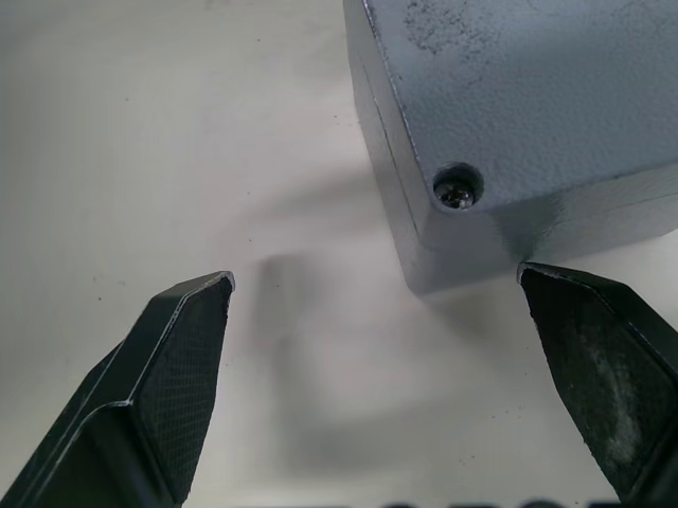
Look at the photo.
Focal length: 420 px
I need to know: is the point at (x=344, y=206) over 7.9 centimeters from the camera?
yes
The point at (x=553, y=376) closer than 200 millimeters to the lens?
yes
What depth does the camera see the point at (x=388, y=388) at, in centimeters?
10.4 centimeters
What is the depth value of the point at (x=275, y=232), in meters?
0.119 meters
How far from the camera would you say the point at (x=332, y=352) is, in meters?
0.108 meters
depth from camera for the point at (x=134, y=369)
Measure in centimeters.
6.1 centimeters
